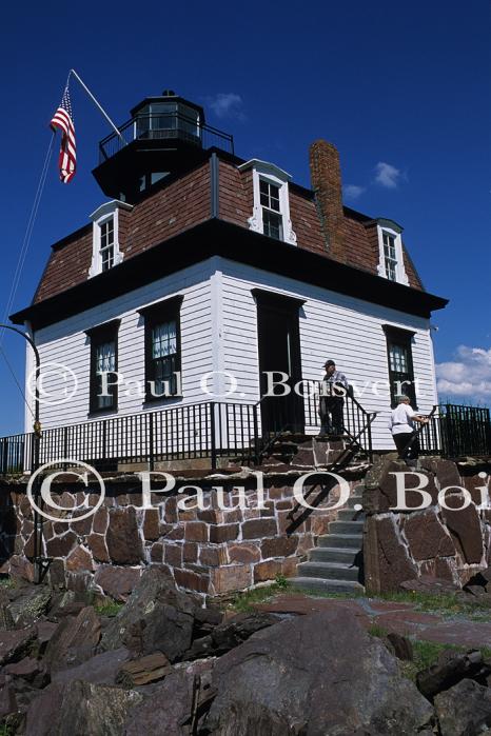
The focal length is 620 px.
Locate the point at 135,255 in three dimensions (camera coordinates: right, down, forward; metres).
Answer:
(-2.53, -2.60, 14.30)

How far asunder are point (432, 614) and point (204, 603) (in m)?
3.20

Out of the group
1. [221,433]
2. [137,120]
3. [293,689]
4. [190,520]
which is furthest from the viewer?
[137,120]

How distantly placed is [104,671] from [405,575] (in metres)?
4.65

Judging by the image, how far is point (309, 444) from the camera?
426 inches

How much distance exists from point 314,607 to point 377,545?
1.31 m

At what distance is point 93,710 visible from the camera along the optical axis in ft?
16.3

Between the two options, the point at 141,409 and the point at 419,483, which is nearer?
the point at 419,483

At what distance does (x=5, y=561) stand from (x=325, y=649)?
414 inches

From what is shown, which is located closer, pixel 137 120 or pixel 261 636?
pixel 261 636

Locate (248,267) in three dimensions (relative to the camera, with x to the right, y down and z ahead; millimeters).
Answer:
(55, -2074, 12875)

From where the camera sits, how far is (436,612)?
7430mm

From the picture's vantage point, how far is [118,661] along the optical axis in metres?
5.96

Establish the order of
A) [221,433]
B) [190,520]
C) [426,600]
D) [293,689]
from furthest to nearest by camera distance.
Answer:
[221,433] > [190,520] > [426,600] > [293,689]

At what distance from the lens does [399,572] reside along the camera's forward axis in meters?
8.71

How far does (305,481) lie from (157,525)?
8.33 ft

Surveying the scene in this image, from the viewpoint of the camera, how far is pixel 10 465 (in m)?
14.7

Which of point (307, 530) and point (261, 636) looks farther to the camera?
point (307, 530)

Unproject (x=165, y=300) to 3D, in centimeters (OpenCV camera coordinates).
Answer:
(-170, -144, 1329)

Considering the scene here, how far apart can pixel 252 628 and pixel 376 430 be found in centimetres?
964

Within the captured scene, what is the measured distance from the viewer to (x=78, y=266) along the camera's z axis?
16.6m

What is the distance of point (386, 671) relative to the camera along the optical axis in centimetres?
490

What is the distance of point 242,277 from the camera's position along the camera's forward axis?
12.7m
